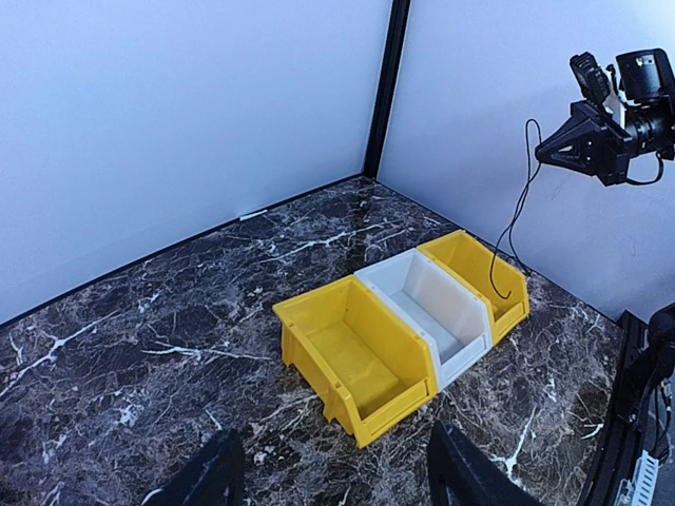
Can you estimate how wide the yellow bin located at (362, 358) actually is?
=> 127 millimetres
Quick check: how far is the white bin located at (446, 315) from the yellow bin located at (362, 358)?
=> 143 millimetres
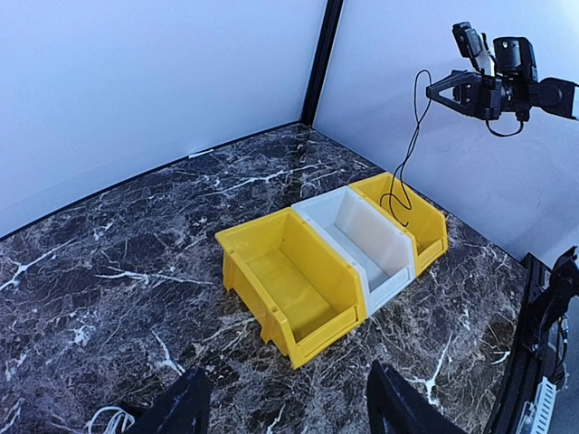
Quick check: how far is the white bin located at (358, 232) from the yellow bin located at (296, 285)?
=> 143 millimetres
